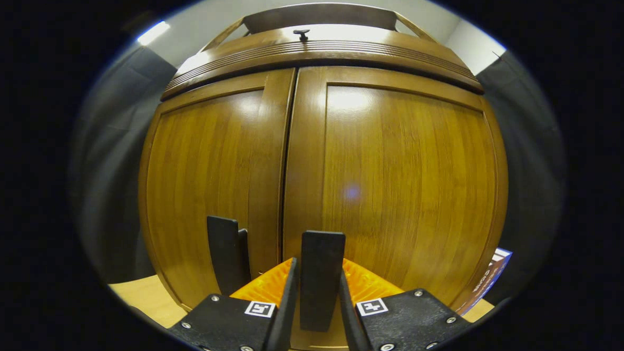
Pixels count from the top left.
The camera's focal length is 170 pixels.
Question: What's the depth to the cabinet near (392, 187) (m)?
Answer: Roughly 0.141 meters.

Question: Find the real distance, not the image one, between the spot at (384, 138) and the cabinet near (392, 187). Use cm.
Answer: Roughly 5.2 centimeters.

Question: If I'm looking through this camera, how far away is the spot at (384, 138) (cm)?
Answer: Roughly 14.6 centimeters.

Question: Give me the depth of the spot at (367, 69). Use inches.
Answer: Roughly 6.1 inches.

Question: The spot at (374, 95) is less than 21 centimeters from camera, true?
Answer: Yes.

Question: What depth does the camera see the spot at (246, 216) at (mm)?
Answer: Roughly 154 millimeters.

